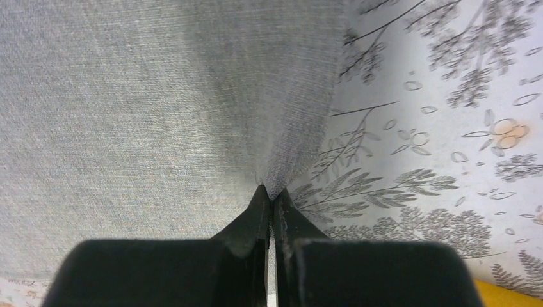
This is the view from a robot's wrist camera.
Question: Camera-to-napkin at (140, 109) range?
Options: 3 centimetres | 14 centimetres | 1 centimetre | 7 centimetres
Answer: 14 centimetres

Question: Is the spot at pixel (49, 102) at less than 30 centimetres from the camera?
Options: No | Yes
Answer: Yes

Question: Depth of the spot at pixel (256, 177) from the viewer?
Options: 16 centimetres | 33 centimetres | 66 centimetres
Answer: 16 centimetres

Question: For my depth test, please say which of the spot at pixel (89, 150) and the spot at pixel (439, 41) is the farther object.
Options: the spot at pixel (439, 41) | the spot at pixel (89, 150)
Answer: the spot at pixel (89, 150)

Question: Tell which is farther away: the spot at pixel (219, 212) or the spot at pixel (309, 274).
Options: the spot at pixel (309, 274) | the spot at pixel (219, 212)
Answer: the spot at pixel (219, 212)

Question: In this picture, how far from the camera is the spot at pixel (463, 280)?
Options: 6 centimetres | 3 centimetres
Answer: 3 centimetres

Question: Could you work out the distance between the spot at pixel (439, 41) and the napkin at (140, 109)?
Options: 6 centimetres | 31 centimetres | 14 centimetres
Answer: 14 centimetres

